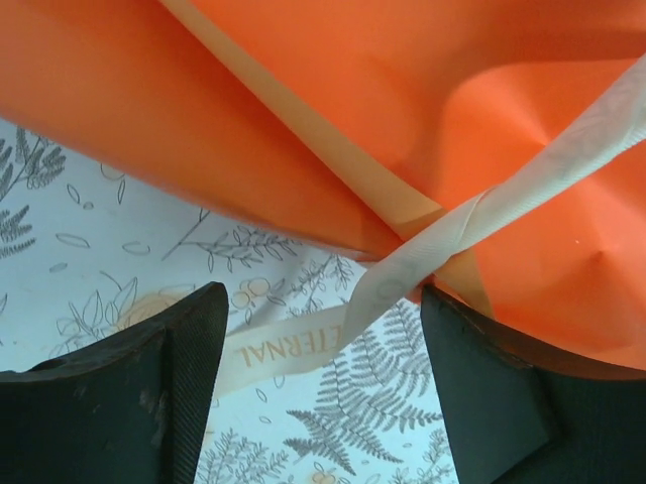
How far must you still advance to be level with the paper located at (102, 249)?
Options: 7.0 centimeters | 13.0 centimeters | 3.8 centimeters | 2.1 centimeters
2.1 centimeters
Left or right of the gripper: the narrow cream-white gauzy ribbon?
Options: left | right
left
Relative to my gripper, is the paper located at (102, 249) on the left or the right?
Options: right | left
left
